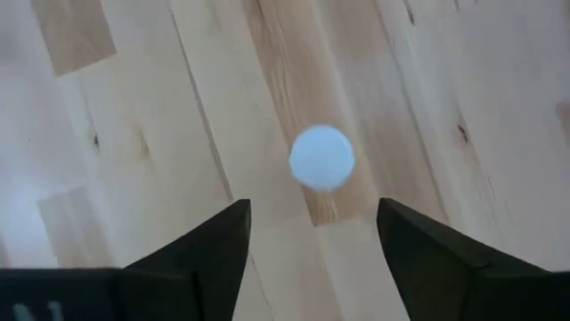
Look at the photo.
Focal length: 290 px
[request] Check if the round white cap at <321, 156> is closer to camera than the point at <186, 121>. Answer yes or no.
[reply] Yes
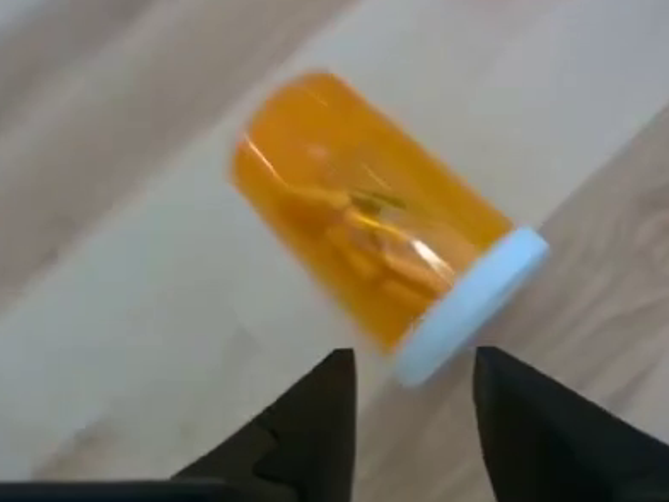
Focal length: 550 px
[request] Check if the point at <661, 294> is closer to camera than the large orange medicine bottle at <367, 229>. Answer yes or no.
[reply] No
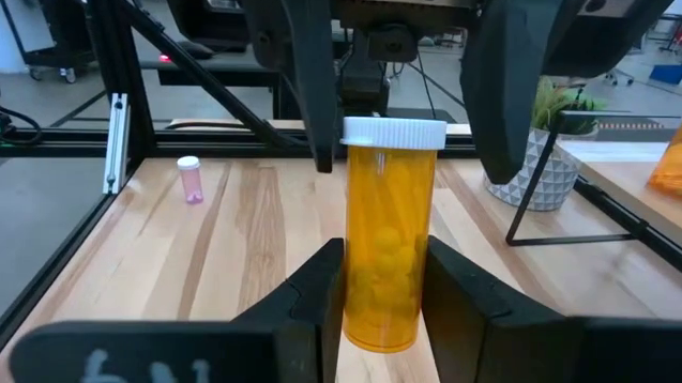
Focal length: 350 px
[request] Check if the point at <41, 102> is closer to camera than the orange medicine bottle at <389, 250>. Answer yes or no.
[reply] No
